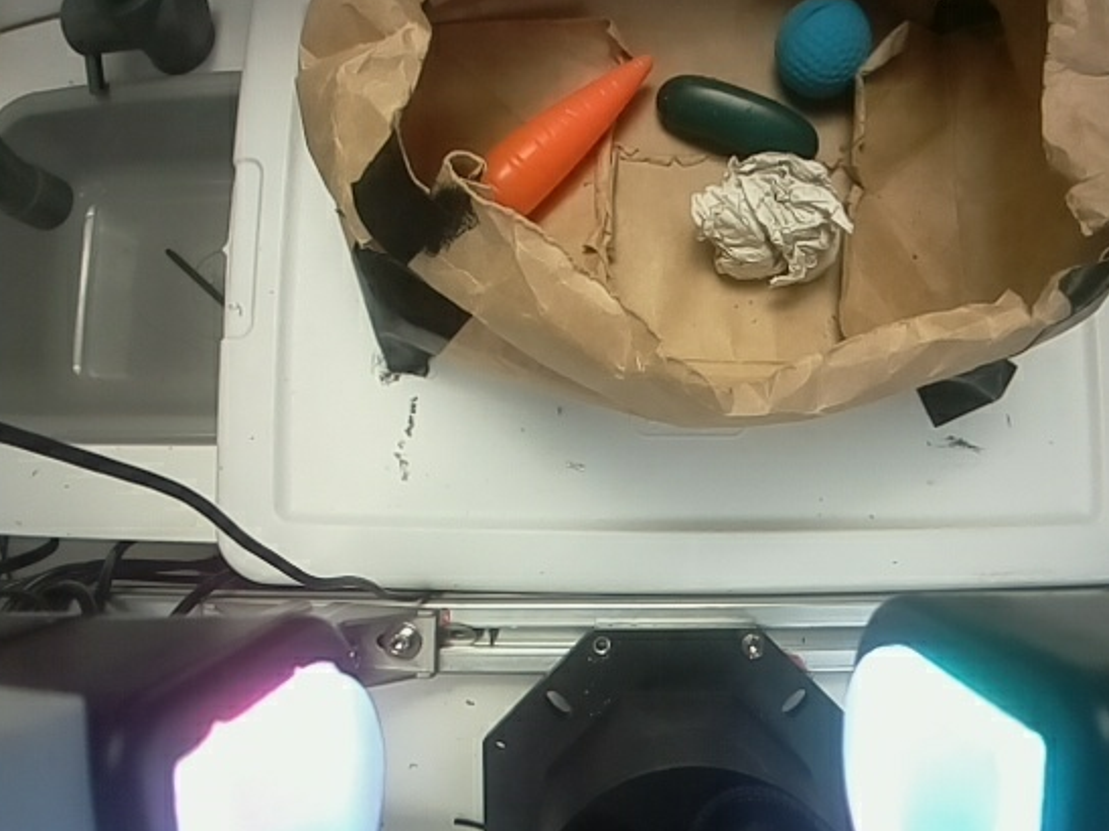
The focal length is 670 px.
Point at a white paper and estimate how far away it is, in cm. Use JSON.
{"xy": [775, 217], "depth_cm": 25.5}
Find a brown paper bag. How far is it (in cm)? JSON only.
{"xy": [578, 315], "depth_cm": 16.2}
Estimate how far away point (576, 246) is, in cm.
28.6
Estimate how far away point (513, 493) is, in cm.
28.4
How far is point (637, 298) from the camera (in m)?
0.288
